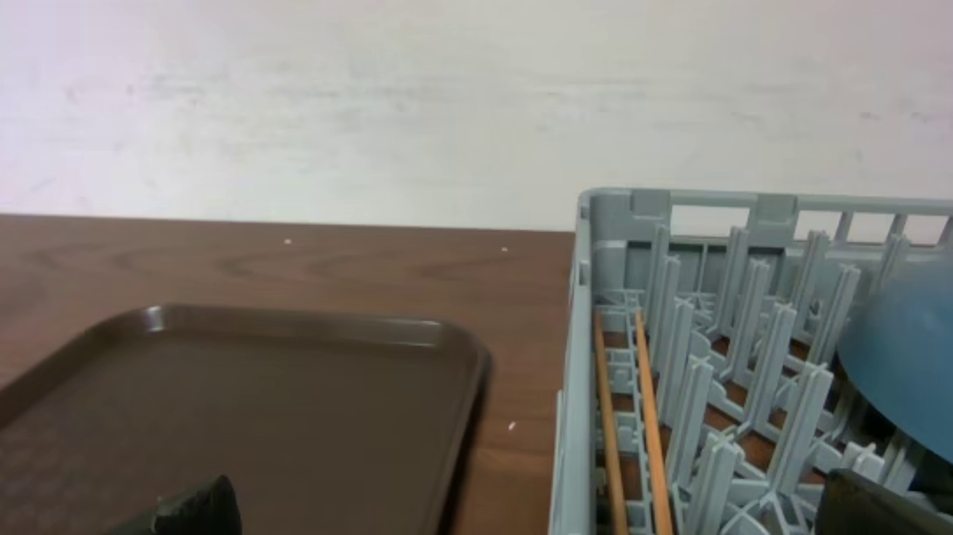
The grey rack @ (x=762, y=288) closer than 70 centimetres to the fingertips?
yes

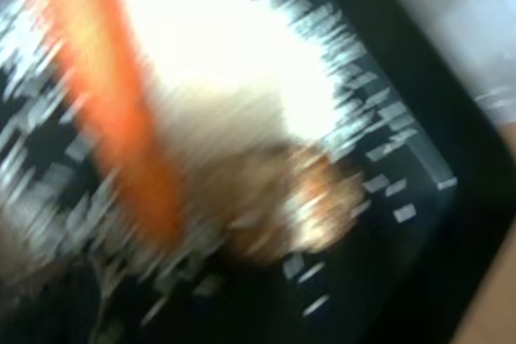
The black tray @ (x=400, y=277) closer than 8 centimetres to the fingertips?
no

